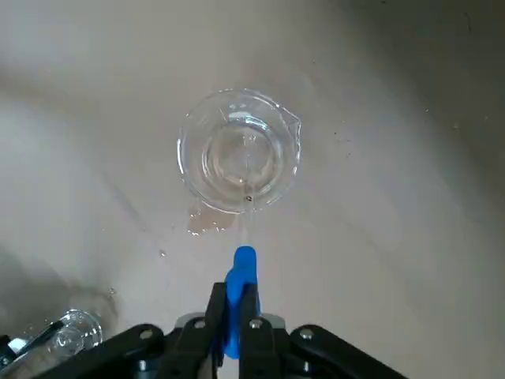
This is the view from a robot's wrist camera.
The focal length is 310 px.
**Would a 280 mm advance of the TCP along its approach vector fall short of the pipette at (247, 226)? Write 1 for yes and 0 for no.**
0

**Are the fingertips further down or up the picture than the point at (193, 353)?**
up

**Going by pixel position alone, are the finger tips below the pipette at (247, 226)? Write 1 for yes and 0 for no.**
1

